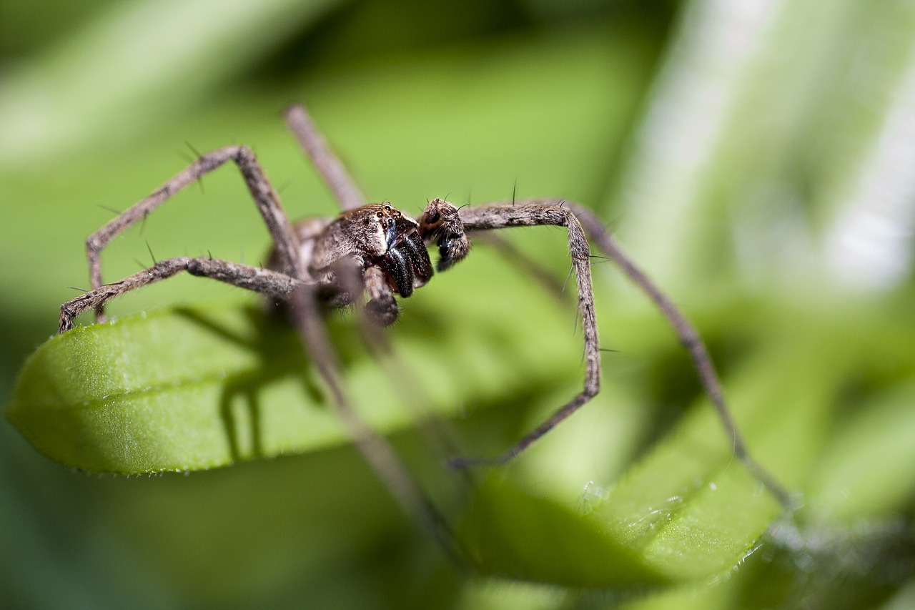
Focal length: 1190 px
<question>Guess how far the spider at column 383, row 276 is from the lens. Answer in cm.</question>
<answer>5.0 centimeters or so.</answer>
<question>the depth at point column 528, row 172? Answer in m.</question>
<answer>It's 0.065 meters away.</answer>
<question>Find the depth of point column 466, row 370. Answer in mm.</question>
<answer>Maybe 51 millimeters.</answer>
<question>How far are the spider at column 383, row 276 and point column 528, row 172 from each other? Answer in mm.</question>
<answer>My estimate is 18 millimeters.</answer>
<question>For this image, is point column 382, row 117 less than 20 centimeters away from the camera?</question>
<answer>yes</answer>
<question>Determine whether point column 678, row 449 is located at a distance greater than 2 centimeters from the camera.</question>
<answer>yes</answer>
